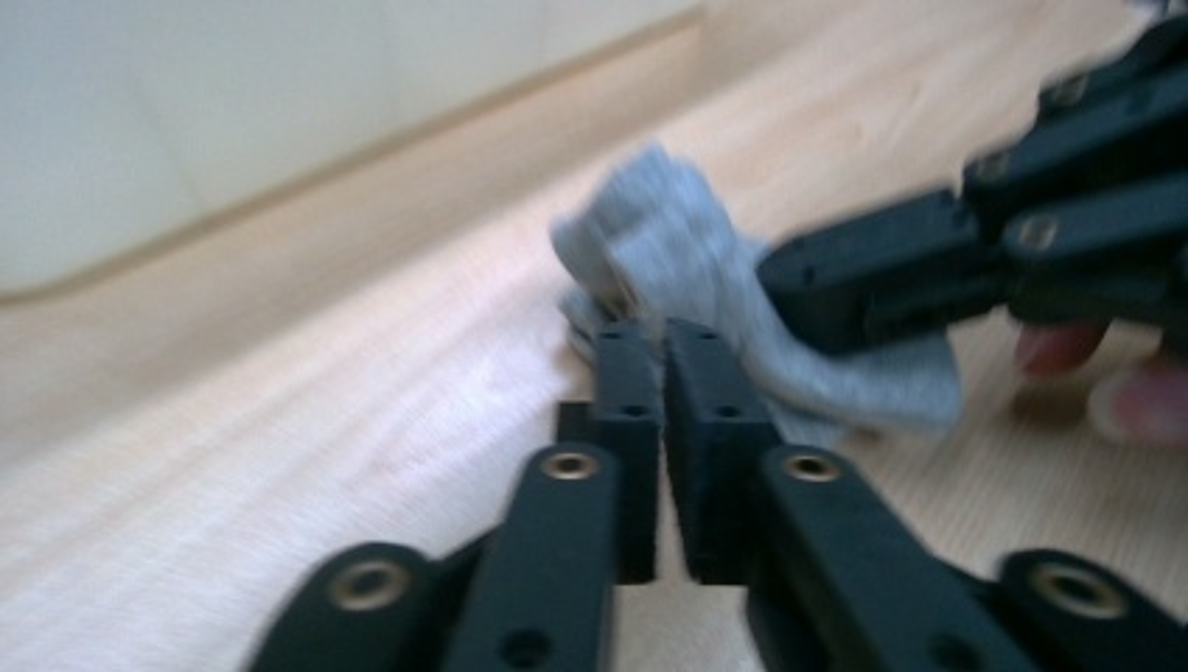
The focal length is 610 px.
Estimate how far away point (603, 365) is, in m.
0.090
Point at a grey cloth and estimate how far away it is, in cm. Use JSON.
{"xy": [657, 259], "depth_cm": 10.6}
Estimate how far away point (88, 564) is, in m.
0.109
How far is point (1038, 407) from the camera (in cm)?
15.5
